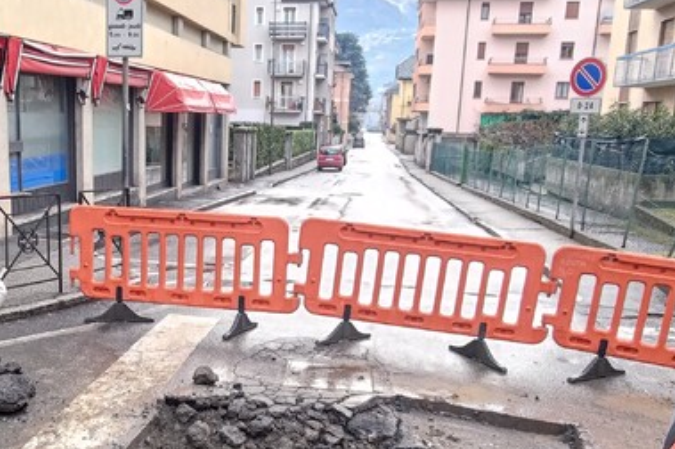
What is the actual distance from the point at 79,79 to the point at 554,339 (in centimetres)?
1206

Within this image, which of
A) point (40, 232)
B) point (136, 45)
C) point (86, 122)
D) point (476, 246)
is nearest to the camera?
point (476, 246)

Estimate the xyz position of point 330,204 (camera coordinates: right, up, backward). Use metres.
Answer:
(-0.30, 0.61, -25.11)

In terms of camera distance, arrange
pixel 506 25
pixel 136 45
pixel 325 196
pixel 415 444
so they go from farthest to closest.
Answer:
1. pixel 506 25
2. pixel 325 196
3. pixel 136 45
4. pixel 415 444

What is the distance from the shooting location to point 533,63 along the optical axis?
72.5 meters

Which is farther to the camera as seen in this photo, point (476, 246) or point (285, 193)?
point (285, 193)

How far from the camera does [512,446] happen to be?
5.76m

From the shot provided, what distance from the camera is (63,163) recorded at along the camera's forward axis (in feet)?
53.6

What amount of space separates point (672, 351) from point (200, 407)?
4138 millimetres

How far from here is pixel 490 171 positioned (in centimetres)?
3326

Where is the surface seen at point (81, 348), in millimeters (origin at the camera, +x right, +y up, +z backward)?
(-2428, -1167, -7056)

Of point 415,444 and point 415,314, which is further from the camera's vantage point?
point 415,314

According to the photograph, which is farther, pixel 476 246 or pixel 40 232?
pixel 40 232

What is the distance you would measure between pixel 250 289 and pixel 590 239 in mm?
11779

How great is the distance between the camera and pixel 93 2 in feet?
55.1

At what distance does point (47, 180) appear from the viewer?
50.7 feet

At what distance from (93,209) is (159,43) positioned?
14.8 metres

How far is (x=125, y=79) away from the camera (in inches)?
381

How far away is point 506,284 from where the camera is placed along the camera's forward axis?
7538 millimetres

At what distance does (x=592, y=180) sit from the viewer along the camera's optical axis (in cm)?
2290

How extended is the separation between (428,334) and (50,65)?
29.1ft

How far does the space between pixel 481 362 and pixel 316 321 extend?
2026 mm

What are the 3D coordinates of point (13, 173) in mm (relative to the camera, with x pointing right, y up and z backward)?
(-5974, 970, -13796)
